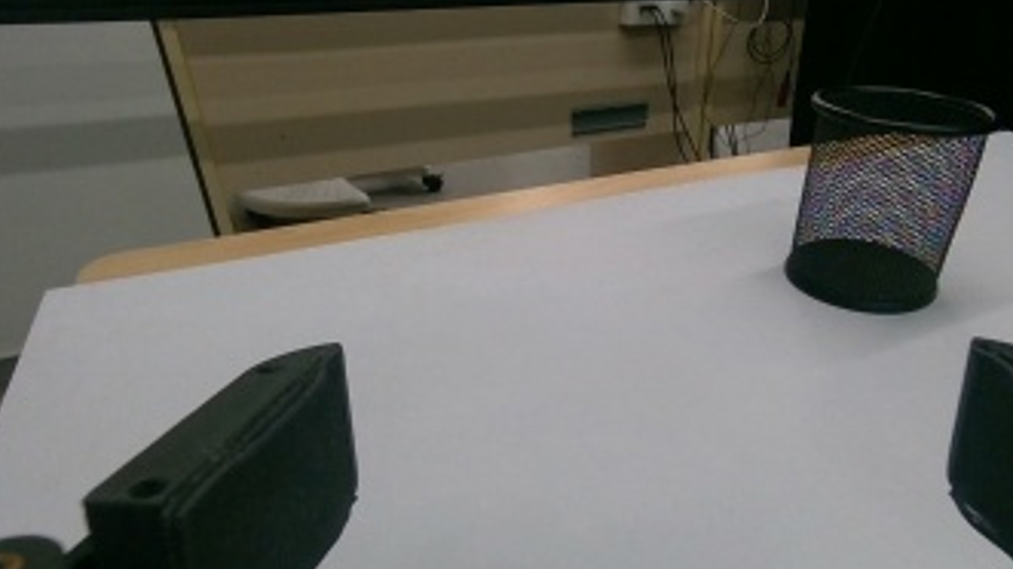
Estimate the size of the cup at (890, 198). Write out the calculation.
Physical size ≈ 12.5 cm
Opposite edges: (874, 309), (907, 88)
Size in the image = √((907 − 874)² + (309 − 88)²) = 223 px
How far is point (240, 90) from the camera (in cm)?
124.8
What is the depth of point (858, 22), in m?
1.397
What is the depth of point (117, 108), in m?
1.145
